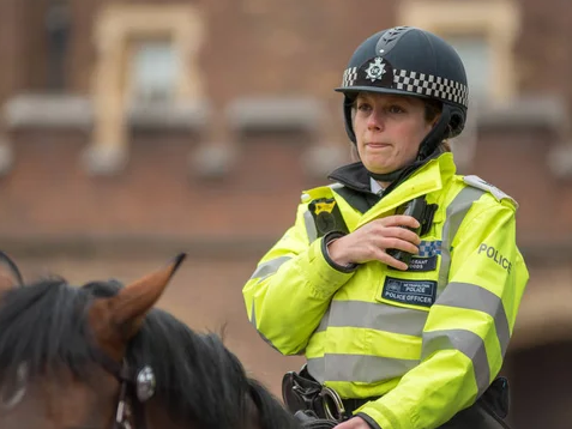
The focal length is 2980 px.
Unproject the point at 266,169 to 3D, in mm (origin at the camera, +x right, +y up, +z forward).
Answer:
(-222, 521, 34530)

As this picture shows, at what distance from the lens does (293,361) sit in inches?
1272

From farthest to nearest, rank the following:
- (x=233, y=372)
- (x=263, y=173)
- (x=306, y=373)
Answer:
(x=263, y=173) > (x=306, y=373) > (x=233, y=372)

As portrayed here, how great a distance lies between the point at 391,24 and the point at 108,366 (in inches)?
1206

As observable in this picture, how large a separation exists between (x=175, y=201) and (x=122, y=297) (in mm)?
28540

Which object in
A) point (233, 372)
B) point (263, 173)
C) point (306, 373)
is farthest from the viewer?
point (263, 173)

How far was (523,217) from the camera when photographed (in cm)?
3353

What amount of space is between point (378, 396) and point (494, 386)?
387mm

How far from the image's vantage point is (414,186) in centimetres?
849

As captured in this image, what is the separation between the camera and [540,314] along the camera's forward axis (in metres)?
33.9

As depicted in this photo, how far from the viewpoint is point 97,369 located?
6469 mm

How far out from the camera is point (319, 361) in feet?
28.1

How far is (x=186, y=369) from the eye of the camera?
22.4 ft

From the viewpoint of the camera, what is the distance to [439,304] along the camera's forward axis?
8.03 m

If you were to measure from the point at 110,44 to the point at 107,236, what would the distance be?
445 cm

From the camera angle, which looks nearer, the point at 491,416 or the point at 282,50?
the point at 491,416

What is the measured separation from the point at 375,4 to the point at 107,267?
5043mm

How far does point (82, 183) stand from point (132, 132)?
89 centimetres

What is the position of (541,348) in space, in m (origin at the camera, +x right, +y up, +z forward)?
(3.21, -1.68, 37.47)

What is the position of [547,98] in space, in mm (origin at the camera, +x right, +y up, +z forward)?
(2975, 1317, 33904)

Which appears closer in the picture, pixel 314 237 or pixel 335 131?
pixel 314 237

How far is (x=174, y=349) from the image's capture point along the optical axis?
681 centimetres
